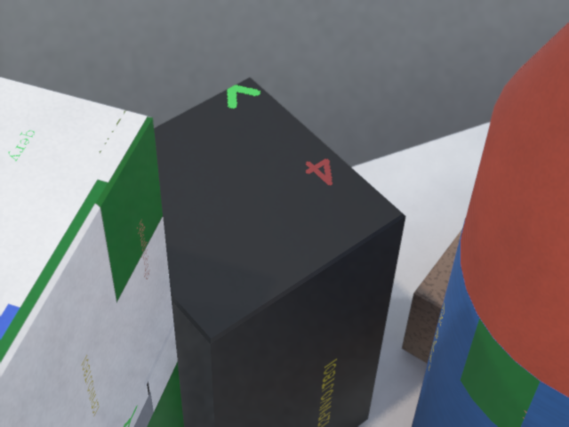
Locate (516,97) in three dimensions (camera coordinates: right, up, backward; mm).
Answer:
(45, 22, -199)

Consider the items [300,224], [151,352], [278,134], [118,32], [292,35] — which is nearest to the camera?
[151,352]

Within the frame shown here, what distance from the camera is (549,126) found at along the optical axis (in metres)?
0.185

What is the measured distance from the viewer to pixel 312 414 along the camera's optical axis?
13.01 inches

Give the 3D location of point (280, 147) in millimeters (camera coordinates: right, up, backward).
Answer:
(-1, 19, -295)

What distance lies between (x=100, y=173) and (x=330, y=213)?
0.348ft

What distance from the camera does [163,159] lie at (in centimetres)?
29.0

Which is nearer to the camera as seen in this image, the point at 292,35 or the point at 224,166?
the point at 224,166

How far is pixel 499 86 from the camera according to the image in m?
0.991

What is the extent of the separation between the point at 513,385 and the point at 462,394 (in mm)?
24

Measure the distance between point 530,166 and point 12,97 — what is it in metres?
0.098

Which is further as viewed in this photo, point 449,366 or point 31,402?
point 449,366

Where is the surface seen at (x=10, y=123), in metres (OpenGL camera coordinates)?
(-0.051, 0.017, -0.191)

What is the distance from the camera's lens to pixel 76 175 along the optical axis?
183mm

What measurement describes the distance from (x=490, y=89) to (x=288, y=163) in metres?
0.732

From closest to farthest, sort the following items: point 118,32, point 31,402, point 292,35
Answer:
1. point 31,402
2. point 118,32
3. point 292,35

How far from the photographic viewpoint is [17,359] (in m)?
0.163

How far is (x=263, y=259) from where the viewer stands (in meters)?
0.269

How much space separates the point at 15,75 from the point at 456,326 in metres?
0.563

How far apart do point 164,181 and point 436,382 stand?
0.092 meters

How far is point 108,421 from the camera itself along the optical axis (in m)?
0.219

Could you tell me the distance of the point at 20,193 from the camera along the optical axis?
180 mm

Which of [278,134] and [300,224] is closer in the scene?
[300,224]
